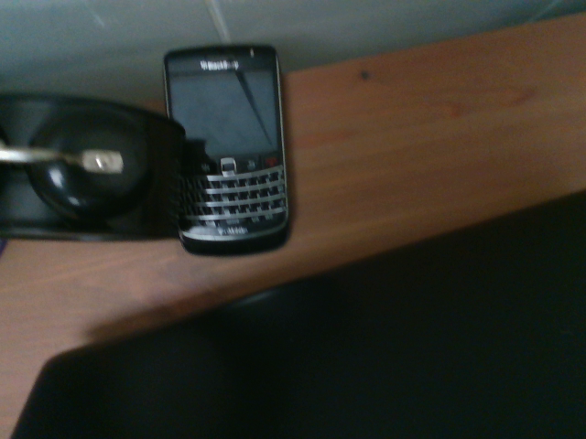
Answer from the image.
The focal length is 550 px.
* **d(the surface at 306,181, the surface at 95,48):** 0.128 meters
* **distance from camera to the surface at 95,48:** 0.283 meters
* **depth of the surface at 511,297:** 0.251 meters
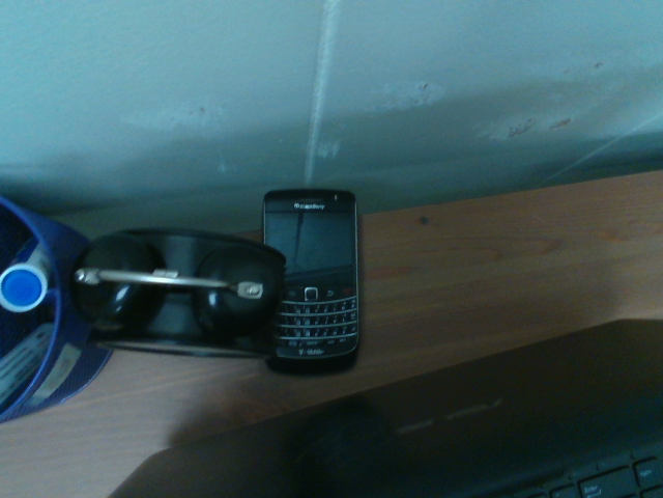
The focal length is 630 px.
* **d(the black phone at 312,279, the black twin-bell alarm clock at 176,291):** 0.118 meters
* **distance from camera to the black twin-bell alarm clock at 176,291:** 0.285 meters
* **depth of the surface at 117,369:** 0.385 meters
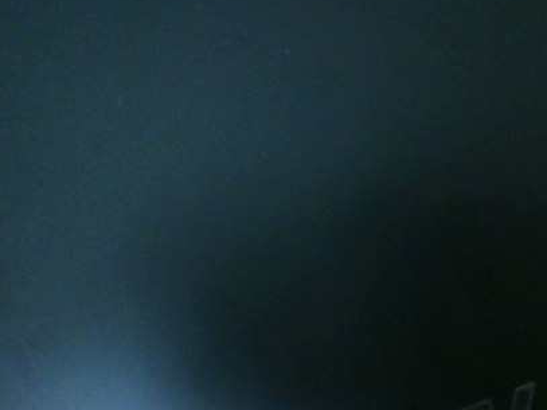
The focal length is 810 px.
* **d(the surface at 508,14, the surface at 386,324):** 0.083 meters
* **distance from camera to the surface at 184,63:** 0.204 meters
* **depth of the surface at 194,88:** 0.204 meters
